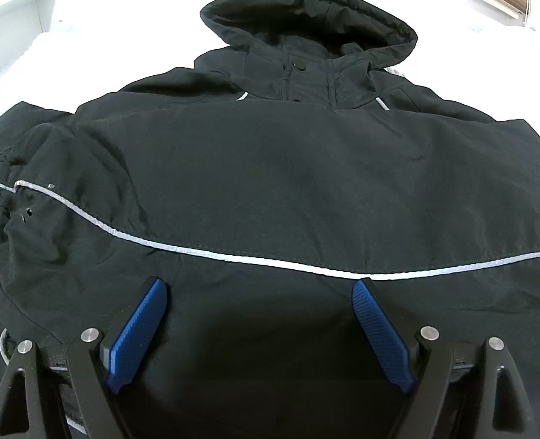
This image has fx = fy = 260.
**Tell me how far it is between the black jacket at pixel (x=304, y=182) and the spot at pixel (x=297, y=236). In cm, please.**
2.8 centimeters

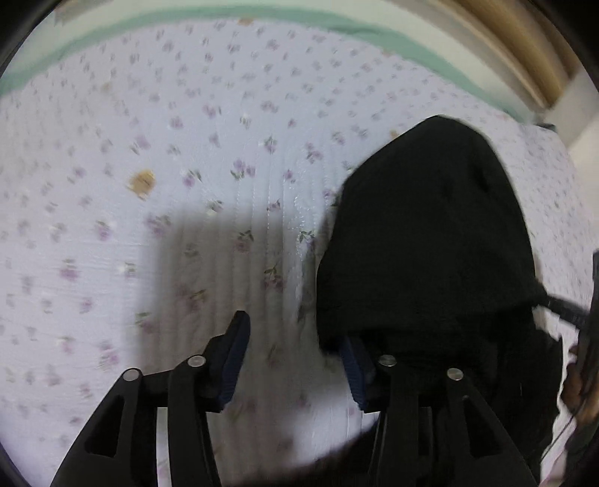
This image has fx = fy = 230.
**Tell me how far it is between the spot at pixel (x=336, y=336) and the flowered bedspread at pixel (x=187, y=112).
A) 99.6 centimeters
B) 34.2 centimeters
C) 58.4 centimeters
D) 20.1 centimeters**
D

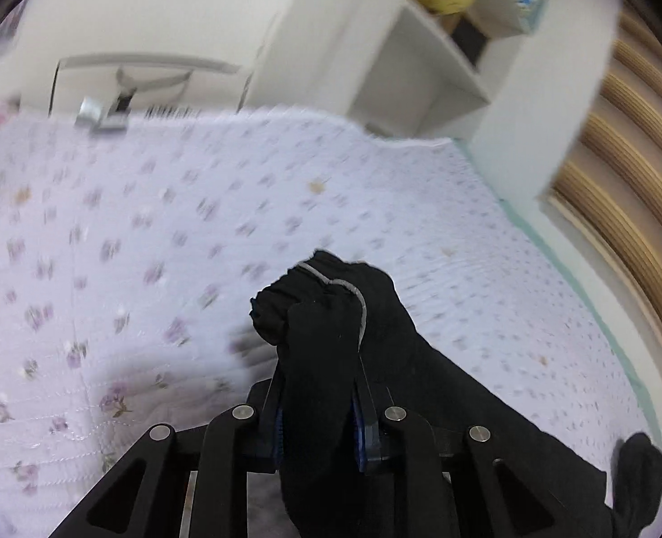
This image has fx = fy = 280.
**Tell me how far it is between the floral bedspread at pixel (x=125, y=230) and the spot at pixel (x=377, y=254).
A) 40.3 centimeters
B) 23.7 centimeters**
B

